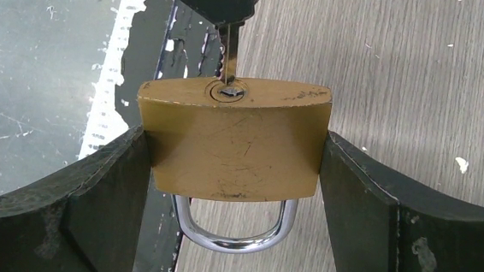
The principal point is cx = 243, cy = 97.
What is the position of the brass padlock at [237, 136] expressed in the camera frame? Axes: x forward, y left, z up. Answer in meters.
(0.129, 0.002, -0.014)
